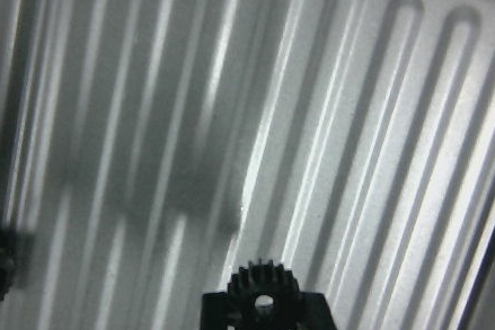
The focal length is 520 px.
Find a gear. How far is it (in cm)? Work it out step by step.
Location: (263, 292)
Edges: (230, 304), (301, 299)
Apparent size = sqrt((301 - 230)**2 + (304 - 299)**2) = 71 px
Actual size ~ 1.9 cm
Distance = focal length * actual size / apparent size = 520 * 1.9 / 71 = 13.9 cm
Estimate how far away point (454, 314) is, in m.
0.196
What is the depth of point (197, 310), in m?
0.190
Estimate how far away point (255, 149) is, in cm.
17.8
